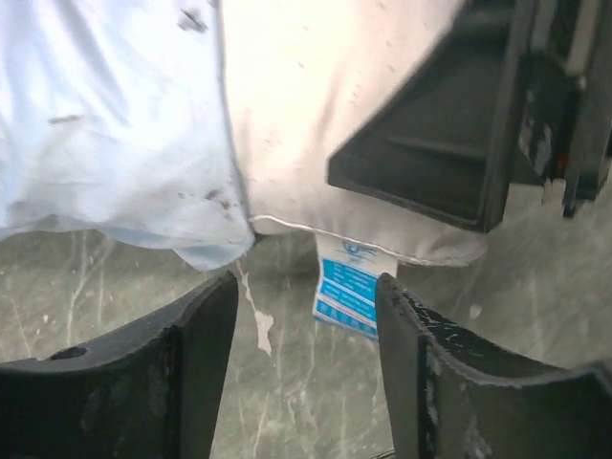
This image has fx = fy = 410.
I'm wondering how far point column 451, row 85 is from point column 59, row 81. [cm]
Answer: 19.5 cm
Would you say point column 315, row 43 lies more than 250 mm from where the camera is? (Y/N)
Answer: N
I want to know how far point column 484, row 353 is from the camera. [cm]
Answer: 7.7 cm
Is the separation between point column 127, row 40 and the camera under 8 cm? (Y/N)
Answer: N
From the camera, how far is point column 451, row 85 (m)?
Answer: 0.142 m
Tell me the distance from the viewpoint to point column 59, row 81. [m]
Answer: 0.217 m
